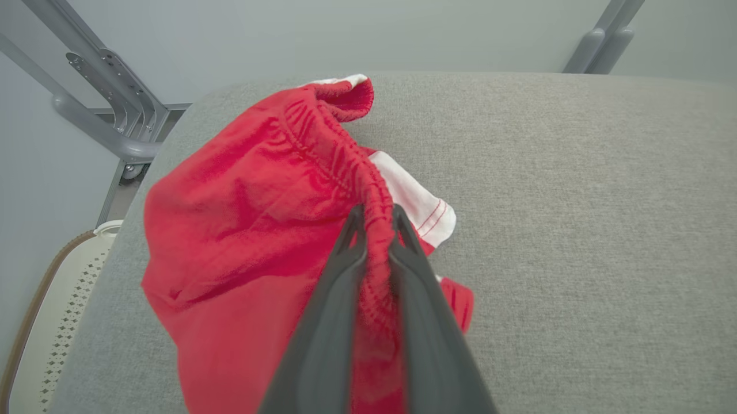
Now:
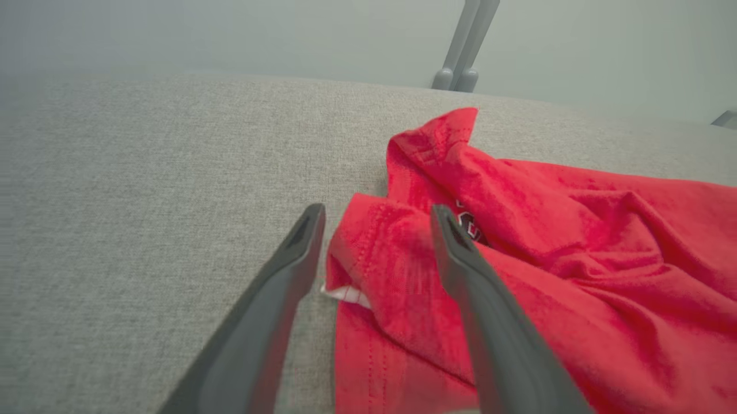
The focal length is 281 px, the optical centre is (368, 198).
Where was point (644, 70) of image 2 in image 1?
out of view
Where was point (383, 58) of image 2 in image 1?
[527, 22]
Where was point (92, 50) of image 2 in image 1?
[249, 41]
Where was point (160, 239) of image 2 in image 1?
[476, 260]
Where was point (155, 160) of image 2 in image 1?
[434, 184]
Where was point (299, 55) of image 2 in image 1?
[438, 27]
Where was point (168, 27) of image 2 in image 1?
[317, 13]
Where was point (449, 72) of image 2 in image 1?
[601, 33]
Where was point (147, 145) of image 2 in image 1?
[419, 169]
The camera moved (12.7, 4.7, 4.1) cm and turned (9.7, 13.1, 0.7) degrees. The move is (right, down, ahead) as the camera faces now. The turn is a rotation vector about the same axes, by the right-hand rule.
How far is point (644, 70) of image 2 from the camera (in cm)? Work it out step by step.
In image 1: out of view, so can't triangulate
Depth by eye ~ 64.5 cm
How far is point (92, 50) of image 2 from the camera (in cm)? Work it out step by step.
In image 1: (249, 41)
Lens distortion: too large to triangulate
Depth by eye ~ 44.1 cm
